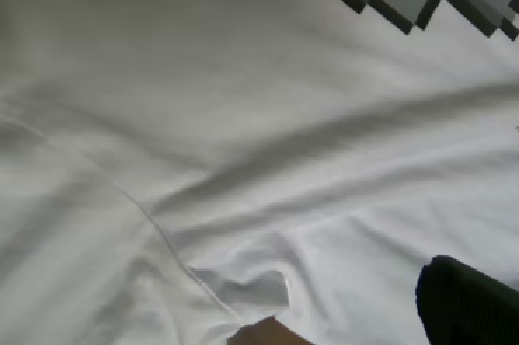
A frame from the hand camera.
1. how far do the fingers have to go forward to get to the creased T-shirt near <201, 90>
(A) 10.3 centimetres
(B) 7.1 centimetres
(A) 10.3 centimetres
